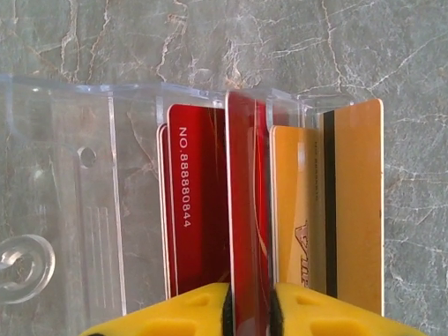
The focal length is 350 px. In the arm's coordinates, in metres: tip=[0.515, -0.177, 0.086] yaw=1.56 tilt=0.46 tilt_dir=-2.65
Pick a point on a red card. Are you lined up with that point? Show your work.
Red card: at (250, 213)
Going straight down, the gripper lands at: (251, 298)
Error right in the picture: about 0.001 m
Error up in the picture: about 0.024 m
Picture right, in the arm's axes = (cos(yaw), sin(yaw)) = (cos(1.56), sin(1.56)) = (0.011, 1.000)
Picture up, in the arm's axes = (-sin(yaw), cos(yaw)) = (-1.000, 0.011)
Move = error right * picture right + error up * picture up = 0.001 * (0.011, 1.000) + 0.024 * (-1.000, 0.011) = (-0.024, 0.001) m
Target = tip + move = (0.515, -0.177) + (-0.024, 0.001) = (0.491, -0.176) m
Distance to move = sqrt((-0.024)^2 + 0.001^2) = 0.024 m
Lined up (within 0.02 m)? 0.024 >= 0.02, so no
